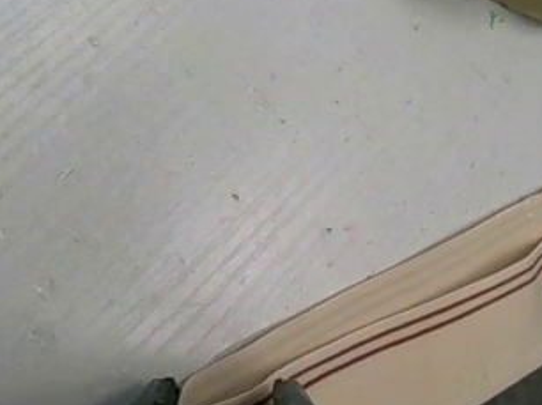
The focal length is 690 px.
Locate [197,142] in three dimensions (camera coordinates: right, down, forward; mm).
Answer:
(-17, -13, 158)

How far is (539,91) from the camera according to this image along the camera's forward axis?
0.729ft

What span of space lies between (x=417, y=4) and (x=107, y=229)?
0.11 metres

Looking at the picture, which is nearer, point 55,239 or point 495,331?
point 55,239

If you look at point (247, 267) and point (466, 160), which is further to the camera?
point (466, 160)

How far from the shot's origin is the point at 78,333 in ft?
0.46

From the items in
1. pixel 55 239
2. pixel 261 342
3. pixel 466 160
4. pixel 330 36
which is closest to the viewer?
pixel 55 239

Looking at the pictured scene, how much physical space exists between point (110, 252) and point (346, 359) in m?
0.06

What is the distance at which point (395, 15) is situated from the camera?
7.56 inches

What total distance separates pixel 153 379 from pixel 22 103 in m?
0.06

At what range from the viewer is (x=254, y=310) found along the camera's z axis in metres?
0.16

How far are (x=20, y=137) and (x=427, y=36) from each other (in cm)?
11.6

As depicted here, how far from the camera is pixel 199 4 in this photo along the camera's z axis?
0.529 ft

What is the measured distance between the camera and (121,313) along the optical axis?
14.5 cm

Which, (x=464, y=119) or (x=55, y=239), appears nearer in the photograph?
(x=55, y=239)

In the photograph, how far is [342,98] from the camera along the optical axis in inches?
7.11

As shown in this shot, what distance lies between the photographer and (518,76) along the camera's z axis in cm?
21.7

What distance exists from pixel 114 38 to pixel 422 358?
0.11 m

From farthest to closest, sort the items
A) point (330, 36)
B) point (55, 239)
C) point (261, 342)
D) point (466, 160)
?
point (466, 160)
point (330, 36)
point (261, 342)
point (55, 239)

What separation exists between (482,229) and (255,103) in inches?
3.17

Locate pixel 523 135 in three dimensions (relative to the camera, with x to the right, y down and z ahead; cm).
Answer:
(7.8, -2.0, 21.7)

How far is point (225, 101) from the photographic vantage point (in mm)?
163

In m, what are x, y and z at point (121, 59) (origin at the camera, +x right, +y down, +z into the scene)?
(-0.032, -0.030, 0.150)
